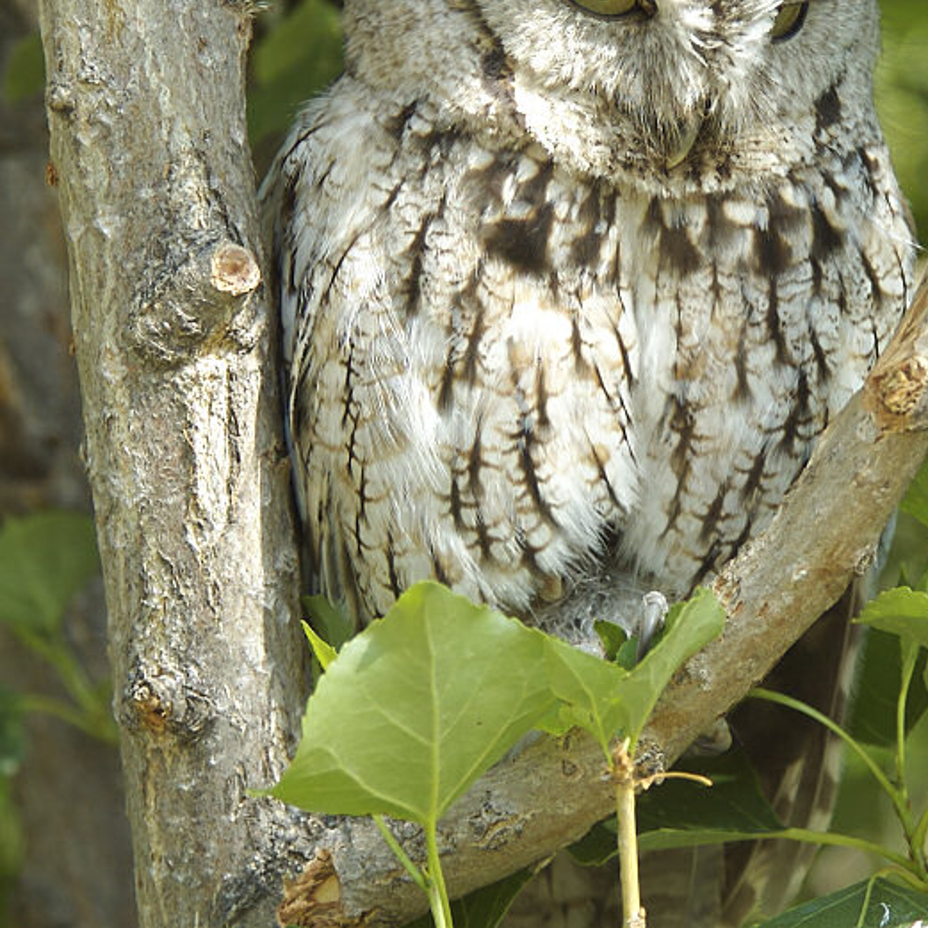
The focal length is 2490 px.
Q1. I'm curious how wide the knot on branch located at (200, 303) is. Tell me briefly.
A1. Close to 2 cm.

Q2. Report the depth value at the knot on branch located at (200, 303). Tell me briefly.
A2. Maybe 40 cm.

